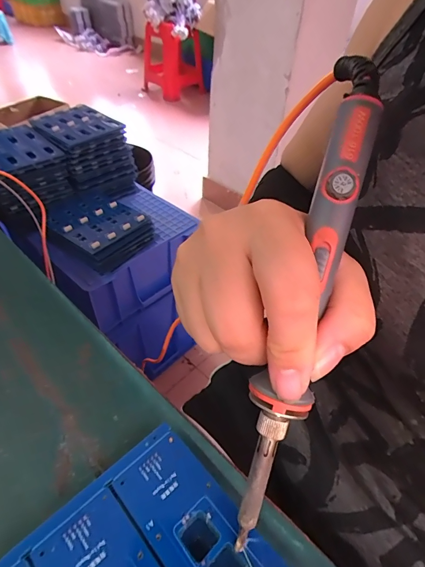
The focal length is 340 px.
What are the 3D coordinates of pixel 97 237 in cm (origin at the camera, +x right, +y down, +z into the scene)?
(-24.3, -9.7, 72.9)

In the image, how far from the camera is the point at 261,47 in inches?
49.21

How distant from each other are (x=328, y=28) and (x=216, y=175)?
0.768 metres

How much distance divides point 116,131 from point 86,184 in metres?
0.158

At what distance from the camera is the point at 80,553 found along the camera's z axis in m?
0.149

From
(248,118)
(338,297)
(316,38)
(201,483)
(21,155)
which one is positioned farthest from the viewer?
(248,118)

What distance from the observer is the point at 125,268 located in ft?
2.508

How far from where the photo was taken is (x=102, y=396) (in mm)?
215

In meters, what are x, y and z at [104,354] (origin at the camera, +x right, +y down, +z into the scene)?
(-0.073, 0.048, 0.234)

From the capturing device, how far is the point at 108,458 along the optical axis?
0.635 feet

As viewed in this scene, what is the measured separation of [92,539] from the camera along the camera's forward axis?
0.153 metres

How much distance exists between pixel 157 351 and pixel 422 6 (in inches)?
37.91

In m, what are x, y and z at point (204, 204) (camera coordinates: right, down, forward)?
(-0.048, -0.460, 2.015)

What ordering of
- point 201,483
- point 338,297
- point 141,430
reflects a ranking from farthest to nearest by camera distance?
point 141,430 > point 201,483 > point 338,297

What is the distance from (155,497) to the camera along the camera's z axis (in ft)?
0.542

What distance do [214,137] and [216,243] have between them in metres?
1.607

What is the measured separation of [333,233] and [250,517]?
12.5cm

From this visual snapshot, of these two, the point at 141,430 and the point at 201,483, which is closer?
the point at 201,483

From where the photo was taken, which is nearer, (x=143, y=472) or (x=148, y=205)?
(x=143, y=472)

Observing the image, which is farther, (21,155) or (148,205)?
(148,205)

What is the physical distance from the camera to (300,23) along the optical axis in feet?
3.750

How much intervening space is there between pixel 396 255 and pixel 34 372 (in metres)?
0.224

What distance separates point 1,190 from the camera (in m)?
0.743
